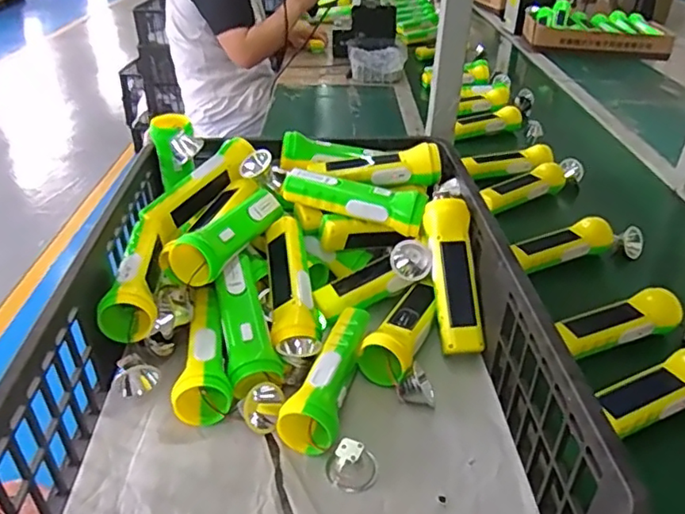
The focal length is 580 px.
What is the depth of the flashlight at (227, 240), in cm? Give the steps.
Endpoints: (171, 274), (283, 207)
Actual size ≈ 14.0 cm
Size in pixels = √((283 - 171)² + (274 - 207)²) = 131 px
Depth = focal length · actual size / size in pixels = 580 · 14.0 / 131 = 62.0 cm
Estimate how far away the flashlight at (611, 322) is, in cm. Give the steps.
Endpoints: (566, 346), (680, 302)
Actual size ≈ 13.4 cm
Size in pixels = √((680 - 566)² + (346 - 302)²) = 122 px
Depth = focal length · actual size / size in pixels = 580 · 13.4 / 122 = 63.7 cm
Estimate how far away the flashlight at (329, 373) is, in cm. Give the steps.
Endpoints: (349, 307), (307, 455)
Actual size ≈ 14.8 cm
Size in pixels = √((349 - 307)² + (455 - 307)²) = 154 px
Depth = focal length · actual size / size in pixels = 580 · 14.8 / 154 = 55.7 cm
